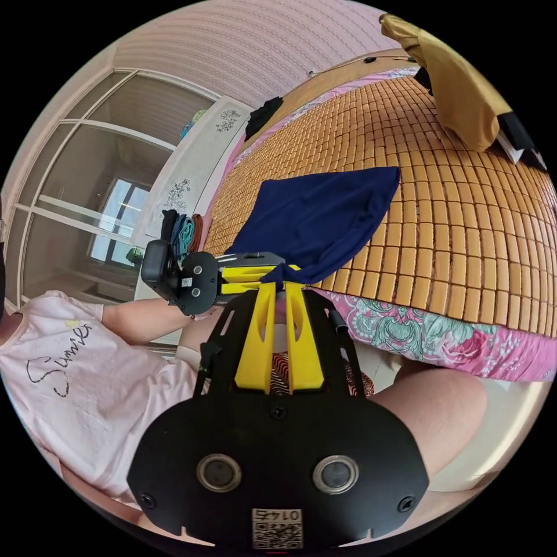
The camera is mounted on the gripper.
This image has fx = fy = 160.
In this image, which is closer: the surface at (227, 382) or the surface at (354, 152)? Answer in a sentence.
The surface at (227, 382) sits closer.
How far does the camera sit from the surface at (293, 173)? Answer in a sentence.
The camera is 40.6 centimetres from the surface at (293, 173).
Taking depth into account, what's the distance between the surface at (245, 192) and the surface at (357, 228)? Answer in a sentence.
I get 56.4 centimetres.
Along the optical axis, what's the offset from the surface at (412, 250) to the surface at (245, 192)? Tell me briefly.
About 45.5 centimetres further away.
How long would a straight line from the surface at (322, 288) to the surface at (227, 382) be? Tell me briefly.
approx 23.2 centimetres
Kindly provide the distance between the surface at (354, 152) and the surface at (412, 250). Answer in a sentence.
That's roughly 25.7 centimetres.
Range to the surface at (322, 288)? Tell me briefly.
Estimated at 26.7 centimetres.
